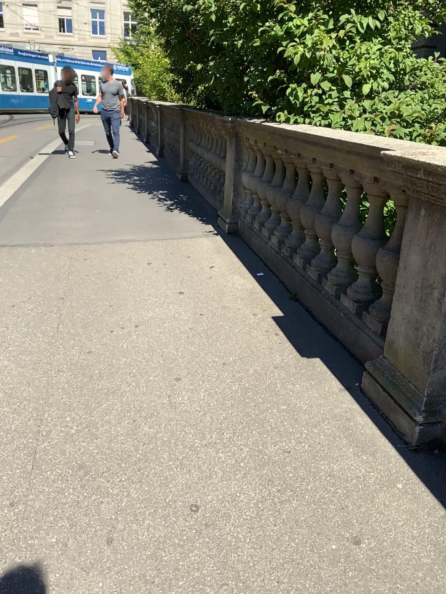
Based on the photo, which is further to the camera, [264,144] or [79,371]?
[264,144]

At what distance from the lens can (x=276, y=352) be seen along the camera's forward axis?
2650 millimetres

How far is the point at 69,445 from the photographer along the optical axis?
75.8 inches

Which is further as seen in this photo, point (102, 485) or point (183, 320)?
point (183, 320)

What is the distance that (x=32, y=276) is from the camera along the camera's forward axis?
3648 mm

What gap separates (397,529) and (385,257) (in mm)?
1242

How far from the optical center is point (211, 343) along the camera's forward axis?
2.75 metres

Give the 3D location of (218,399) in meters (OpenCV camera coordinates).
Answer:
(-0.03, 0.47, 2.23)

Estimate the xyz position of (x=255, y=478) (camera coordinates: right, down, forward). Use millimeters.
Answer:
(113, 653, 1767)

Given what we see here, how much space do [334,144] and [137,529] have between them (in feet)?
6.33

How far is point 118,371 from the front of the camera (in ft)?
8.02

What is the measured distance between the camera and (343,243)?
2896 millimetres

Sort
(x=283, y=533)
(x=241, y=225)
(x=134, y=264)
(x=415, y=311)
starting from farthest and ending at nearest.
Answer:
(x=241, y=225), (x=134, y=264), (x=415, y=311), (x=283, y=533)

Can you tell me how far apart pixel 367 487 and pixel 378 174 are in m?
1.32

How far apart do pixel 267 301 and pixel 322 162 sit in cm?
98

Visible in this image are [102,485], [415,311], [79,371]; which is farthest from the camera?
[79,371]

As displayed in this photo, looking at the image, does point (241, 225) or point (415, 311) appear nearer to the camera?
point (415, 311)

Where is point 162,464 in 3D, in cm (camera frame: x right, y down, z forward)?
(-23, 62, 183)

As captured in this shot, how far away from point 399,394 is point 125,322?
1.63 m

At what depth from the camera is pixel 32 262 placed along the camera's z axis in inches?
155

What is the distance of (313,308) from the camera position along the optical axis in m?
3.09

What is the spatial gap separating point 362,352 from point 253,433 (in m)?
0.73

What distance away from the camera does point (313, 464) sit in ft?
6.03
